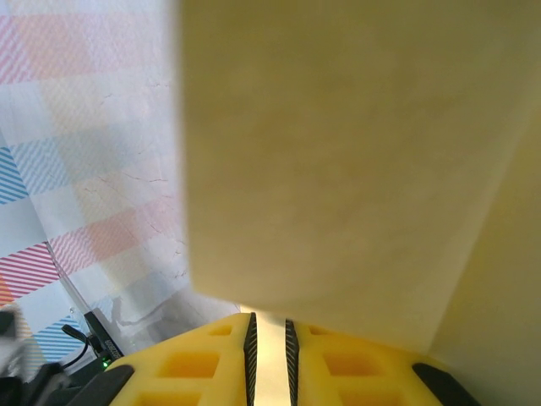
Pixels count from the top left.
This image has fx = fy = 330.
### Estimate depth: the paper @ <355, 169>. In cm, please.
6

### Need depth of point <273, 332> from the camera. In cm, please.
10

### camera to point <37, 227> distance pls
In cm, please.
57

### Between the paper @ <355, 169> and point <37, 227>, what's the distance? In cm, please.
65

### Report the depth value at point <350, 30>. In cm, please.
5

### Does the gap between the lens and point <382, 209> exceed 2.3 cm?
Yes

